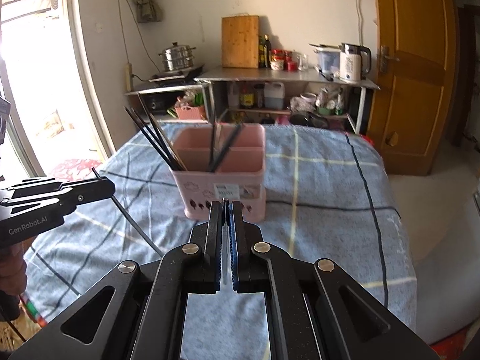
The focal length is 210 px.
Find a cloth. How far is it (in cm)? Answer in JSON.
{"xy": [319, 214], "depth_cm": 32.8}
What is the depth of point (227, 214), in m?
0.116
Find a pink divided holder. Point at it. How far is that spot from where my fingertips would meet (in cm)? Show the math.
Where the fingertips would meet: at (224, 212), depth ≈ 12.9 cm
Pink divided holder: at (238, 180), depth ≈ 29.6 cm
Ahead = object depth - fingertip depth = 29.6 - 12.9 = 16.7 cm
Right of the fingertips ≈ 2.0 cm
Down from the fingertips ≈ -0.2 cm
Total distance = √(ahead² + right² + down²) = √(16.7² + 2.0² + (-0.2)²) = 16.8 cm
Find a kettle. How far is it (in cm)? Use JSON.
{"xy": [350, 57], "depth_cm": 90.5}
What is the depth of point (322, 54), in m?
1.147
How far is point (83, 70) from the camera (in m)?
1.135
